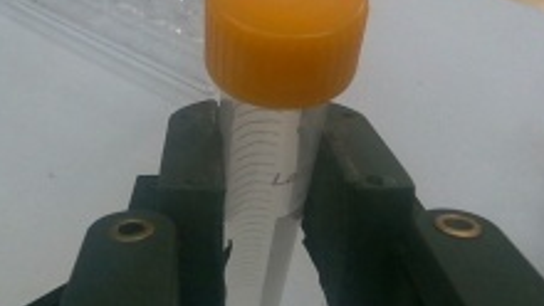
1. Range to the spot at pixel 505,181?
~26.1 cm.
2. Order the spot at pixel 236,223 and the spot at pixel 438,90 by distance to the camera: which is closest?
The spot at pixel 236,223.
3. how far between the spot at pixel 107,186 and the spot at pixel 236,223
~15.1 cm.
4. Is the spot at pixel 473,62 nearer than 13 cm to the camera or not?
No.
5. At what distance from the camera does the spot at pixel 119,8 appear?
~27.6 cm.
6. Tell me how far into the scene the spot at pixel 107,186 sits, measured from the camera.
~22.9 cm.
